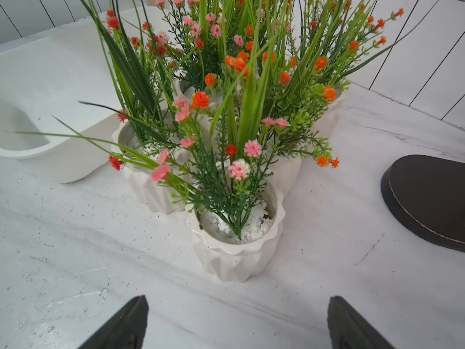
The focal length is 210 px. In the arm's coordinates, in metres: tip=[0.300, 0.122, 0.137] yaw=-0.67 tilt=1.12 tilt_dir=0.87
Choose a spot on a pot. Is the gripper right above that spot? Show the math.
Pot: at (233, 261)
Going straight down, the gripper lands at: (228, 333)
Error right in the image ~ 0.001 m
Error up in the image ~ 0.041 m
Image right, in the arm's axes = (cos(yaw), sin(yaw)) = (cos(-0.67), sin(-0.67)) = (0.784, -0.621)
Image up, in the arm's axes = (-sin(yaw), cos(yaw)) = (0.621, 0.784)
Move = error right * image right + error up * image up = 0.001 * (0.784, -0.621) + 0.041 * (0.621, 0.784) = (0.026, 0.032) m
New position = tip + move = (0.300, 0.122) + (0.026, 0.032) = (0.326, 0.154) m
Distance to move = sqrt(0.026**2 + 0.032**2) = 0.041 m
Lined up (within 0.02 m)? 0.041 >= 0.02, so no
